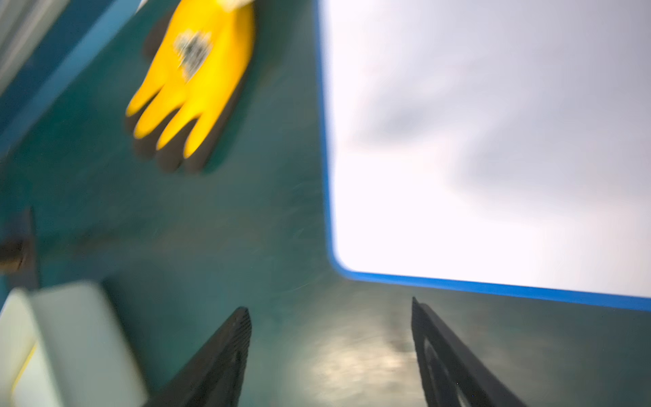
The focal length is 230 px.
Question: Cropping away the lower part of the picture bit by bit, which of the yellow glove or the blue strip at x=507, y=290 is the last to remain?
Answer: The yellow glove.

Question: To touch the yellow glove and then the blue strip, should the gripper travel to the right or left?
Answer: Right.

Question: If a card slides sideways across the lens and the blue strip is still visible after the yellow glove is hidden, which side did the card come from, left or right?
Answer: Left.

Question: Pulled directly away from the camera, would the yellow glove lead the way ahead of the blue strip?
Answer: Yes.

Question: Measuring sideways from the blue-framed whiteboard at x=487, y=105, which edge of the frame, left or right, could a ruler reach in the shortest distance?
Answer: Right.

